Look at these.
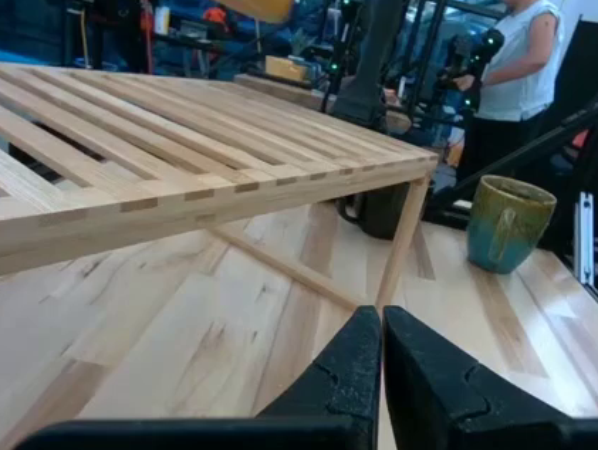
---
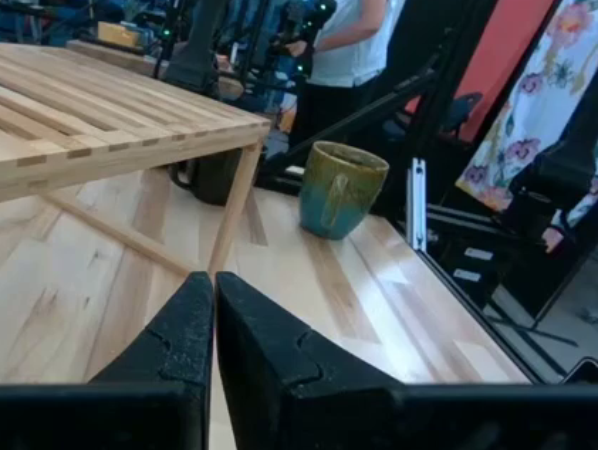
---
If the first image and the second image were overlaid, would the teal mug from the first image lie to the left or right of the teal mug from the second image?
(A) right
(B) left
(A) right
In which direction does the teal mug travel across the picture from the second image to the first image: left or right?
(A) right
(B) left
(A) right
